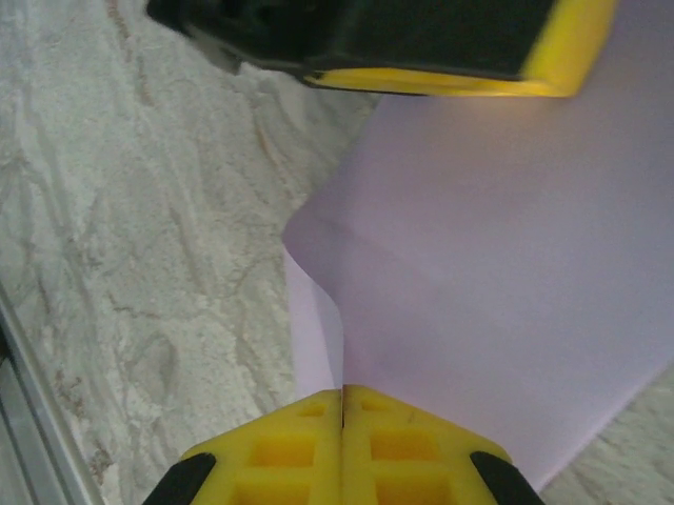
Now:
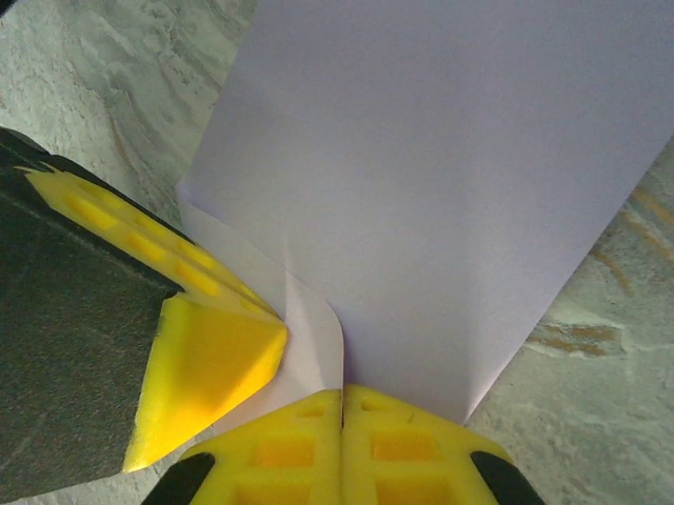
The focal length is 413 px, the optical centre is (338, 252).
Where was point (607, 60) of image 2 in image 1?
out of view
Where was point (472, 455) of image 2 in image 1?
on the gripper
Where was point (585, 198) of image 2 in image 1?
out of view
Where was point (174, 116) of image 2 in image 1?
[318, 117]
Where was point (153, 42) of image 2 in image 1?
hidden
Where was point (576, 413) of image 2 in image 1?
out of view
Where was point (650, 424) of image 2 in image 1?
out of view
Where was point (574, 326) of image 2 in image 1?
out of view
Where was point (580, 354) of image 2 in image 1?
out of view
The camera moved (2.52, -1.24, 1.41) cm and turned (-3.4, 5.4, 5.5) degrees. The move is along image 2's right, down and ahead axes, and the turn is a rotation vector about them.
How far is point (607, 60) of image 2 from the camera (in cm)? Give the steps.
In image 1: out of view, so can't triangulate
Estimated depth ≈ 7.3 cm
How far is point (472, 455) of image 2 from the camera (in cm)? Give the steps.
In image 1: it moves with the camera, so can't triangulate
Estimated depth ≈ 6.2 cm
